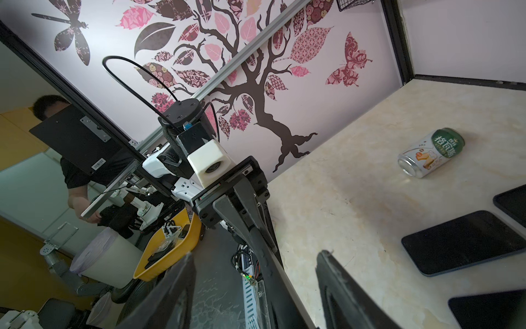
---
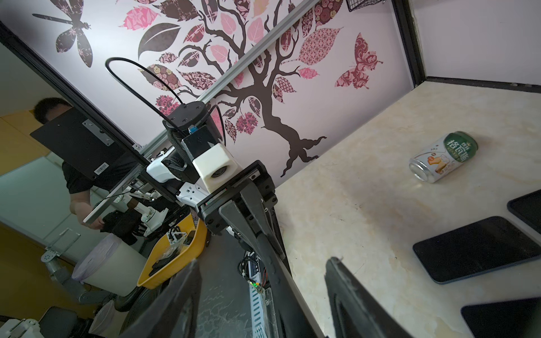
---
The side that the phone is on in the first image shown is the right.
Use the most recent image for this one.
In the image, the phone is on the right.
